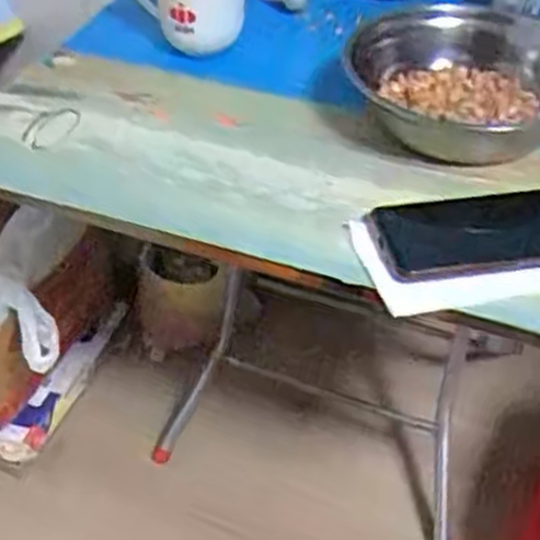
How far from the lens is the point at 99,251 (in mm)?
1085

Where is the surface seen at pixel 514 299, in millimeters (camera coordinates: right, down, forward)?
(159, 19, 556)

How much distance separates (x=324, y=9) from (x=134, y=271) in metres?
0.440

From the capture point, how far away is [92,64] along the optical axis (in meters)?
0.770

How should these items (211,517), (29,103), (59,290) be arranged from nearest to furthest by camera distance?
(29,103), (211,517), (59,290)

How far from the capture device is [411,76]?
724 mm

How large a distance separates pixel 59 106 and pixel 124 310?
1.449 feet

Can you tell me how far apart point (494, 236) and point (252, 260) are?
17.2 cm

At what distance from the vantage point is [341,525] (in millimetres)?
957

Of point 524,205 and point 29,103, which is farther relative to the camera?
point 29,103

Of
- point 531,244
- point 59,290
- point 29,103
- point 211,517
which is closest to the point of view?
point 531,244

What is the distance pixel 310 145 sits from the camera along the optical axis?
688mm

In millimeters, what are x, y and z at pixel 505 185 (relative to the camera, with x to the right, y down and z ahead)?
(180, -65, 649)

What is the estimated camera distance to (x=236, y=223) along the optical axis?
0.615 meters

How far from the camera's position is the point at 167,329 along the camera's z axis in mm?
1100

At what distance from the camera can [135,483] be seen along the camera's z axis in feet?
3.273

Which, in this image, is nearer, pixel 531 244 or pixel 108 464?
pixel 531 244

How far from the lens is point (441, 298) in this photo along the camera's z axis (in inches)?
21.79

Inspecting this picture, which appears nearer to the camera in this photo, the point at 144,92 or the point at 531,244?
the point at 531,244

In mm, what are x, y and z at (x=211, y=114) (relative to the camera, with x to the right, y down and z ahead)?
(-50, -134, 713)

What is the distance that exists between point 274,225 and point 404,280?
0.108 m

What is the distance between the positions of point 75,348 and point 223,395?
0.240m

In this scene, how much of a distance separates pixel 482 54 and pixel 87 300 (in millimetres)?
608
